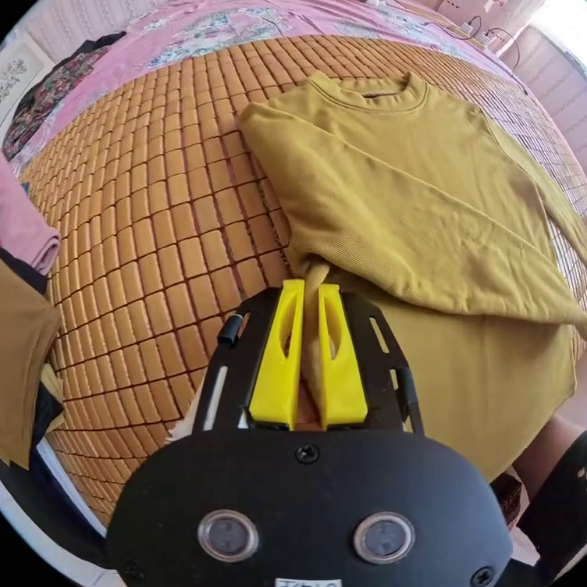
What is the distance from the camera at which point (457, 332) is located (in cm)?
18.2

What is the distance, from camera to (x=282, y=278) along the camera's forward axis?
187 millimetres

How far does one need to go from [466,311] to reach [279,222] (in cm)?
20.8

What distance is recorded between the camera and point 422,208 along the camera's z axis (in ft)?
0.630

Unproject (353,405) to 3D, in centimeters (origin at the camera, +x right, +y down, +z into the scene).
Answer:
(1.8, 3.6, 6.3)

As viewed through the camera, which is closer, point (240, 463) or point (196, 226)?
point (240, 463)

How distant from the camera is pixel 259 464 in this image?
4.6cm

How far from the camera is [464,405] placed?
0.166 meters

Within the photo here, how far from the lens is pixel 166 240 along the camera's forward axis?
18.7cm

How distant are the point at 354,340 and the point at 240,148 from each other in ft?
0.730

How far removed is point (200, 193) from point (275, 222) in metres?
0.083

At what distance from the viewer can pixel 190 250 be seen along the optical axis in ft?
0.614

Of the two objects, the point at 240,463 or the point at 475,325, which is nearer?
the point at 240,463

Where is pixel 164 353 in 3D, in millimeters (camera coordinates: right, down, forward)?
(-116, 54, 176)

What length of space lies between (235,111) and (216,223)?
157 millimetres

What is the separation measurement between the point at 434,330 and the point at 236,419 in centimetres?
19.8

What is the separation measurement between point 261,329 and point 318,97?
0.874ft

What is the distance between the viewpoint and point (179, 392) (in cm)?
17.2

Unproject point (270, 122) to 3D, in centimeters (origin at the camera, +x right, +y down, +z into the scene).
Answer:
(-2.6, -16.4, 17.2)

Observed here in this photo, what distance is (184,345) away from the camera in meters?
0.178

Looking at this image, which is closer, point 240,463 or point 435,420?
point 240,463
